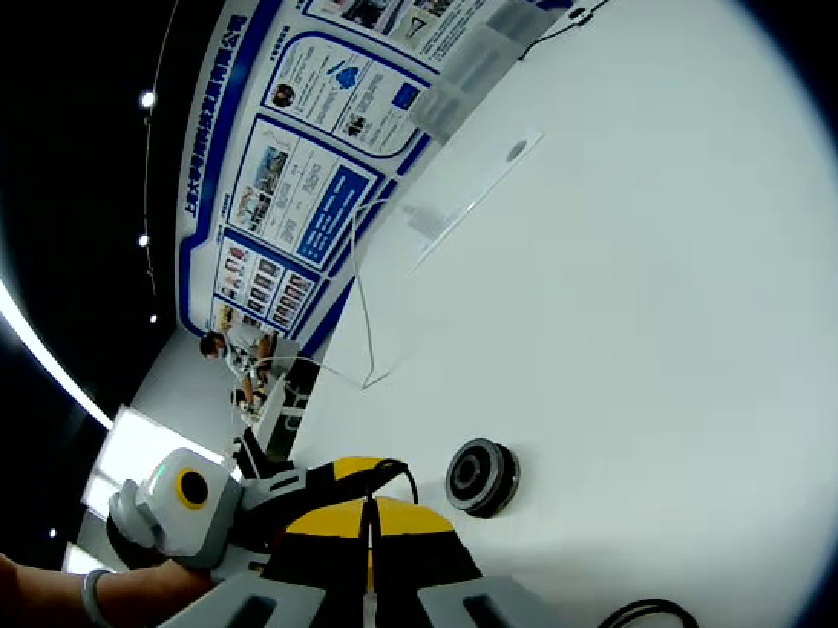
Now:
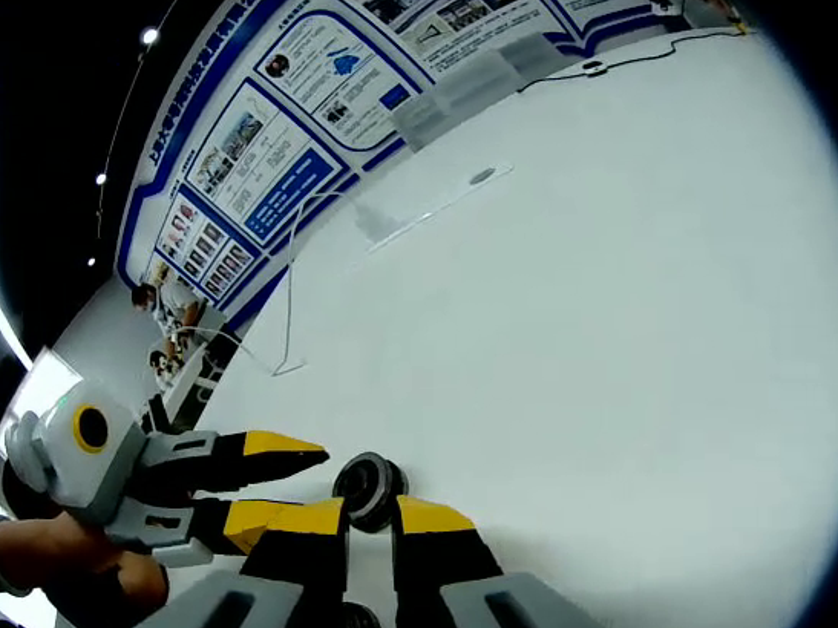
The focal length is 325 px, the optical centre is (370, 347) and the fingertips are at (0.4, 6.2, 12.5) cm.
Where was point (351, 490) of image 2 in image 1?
[464, 479]
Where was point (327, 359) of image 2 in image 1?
[415, 359]
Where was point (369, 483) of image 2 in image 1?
[482, 468]
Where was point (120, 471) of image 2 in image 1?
[223, 520]
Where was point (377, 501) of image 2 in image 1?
[491, 485]
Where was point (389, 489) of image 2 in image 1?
[502, 472]
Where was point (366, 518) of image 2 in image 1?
[484, 503]
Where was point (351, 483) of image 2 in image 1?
[463, 472]
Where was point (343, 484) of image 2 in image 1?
[455, 475]
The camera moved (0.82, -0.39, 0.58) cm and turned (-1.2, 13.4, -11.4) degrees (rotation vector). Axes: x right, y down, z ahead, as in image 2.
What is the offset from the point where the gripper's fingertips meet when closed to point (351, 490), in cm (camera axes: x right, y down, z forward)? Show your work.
In image 1: (464, 479)
Lens distortion: too large to triangulate
Depth ≈ 16.1 cm
Right of the camera ≈ -1.0 cm
Down from the camera ≈ 7.7 cm
Offset = (right, down, depth) - fingertips = (-1.0, 7.7, 16.1) - (0.4, 6.2, 12.5) = (-1.4, 1.5, 3.6) cm
Between the fingers? no
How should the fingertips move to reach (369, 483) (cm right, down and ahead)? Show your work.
In image 1: (482, 468)
Lens distortion: too large to triangulate
Depth ≈ 15.7 cm
Right of the camera ≈ 0.0 cm
Down from the camera ≈ 7.0 cm
Offset = (right, down, depth) - fingertips = (0.0, 7.0, 15.7) - (0.4, 6.2, 12.5) = (-0.4, 0.8, 3.2) cm
Between the fingers? no
